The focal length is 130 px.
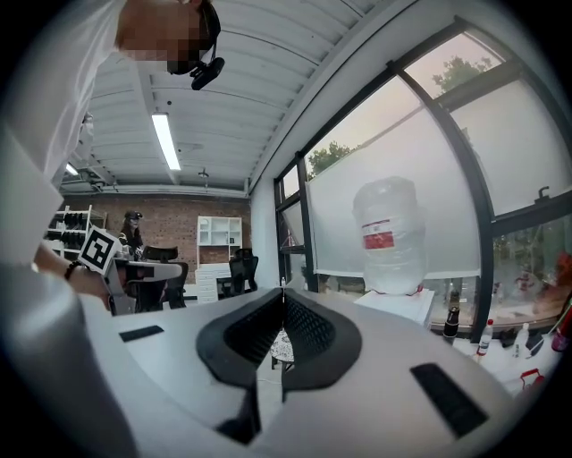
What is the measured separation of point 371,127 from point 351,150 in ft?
1.003

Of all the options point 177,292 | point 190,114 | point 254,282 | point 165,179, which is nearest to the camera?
point 177,292

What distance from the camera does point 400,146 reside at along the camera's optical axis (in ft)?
2.576

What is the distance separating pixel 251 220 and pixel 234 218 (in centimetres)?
45.2

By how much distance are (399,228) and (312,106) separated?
1.634m

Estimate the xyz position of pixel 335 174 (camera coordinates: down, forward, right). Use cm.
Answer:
(-55.4, 143.9, 55.3)

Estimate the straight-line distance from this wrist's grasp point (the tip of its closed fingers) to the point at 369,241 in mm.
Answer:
507

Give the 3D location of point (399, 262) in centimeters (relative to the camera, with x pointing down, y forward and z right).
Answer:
(13.6, 38.0, 39.3)

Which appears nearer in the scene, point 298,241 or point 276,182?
point 298,241

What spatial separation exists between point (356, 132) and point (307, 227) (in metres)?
1.265

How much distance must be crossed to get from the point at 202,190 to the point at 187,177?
0.544 metres

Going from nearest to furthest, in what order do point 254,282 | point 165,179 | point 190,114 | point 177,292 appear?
point 177,292 → point 190,114 → point 254,282 → point 165,179

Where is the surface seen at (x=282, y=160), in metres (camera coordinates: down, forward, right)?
(-1.109, 2.251, -0.071)

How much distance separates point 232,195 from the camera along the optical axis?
323.6 centimetres

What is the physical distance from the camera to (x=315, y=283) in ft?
5.434

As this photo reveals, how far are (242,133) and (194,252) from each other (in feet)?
8.809

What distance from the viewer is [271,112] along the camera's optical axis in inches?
60.29

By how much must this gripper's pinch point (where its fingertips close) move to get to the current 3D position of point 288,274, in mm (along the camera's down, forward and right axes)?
(910, 2373, 32)

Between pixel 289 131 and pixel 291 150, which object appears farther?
pixel 291 150

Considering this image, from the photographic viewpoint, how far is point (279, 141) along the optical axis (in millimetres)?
1879

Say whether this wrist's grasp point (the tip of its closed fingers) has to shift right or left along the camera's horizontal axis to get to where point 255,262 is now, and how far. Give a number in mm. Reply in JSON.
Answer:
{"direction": "left", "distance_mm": 520}

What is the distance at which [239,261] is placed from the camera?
1968 mm

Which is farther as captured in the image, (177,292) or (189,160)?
(189,160)

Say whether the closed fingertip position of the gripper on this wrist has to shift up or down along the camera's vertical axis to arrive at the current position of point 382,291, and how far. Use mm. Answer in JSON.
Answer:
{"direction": "down", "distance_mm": 219}

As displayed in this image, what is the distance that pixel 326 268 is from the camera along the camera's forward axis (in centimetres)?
155.2

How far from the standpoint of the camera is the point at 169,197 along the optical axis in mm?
2644

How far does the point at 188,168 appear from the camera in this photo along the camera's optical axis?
240.4 cm
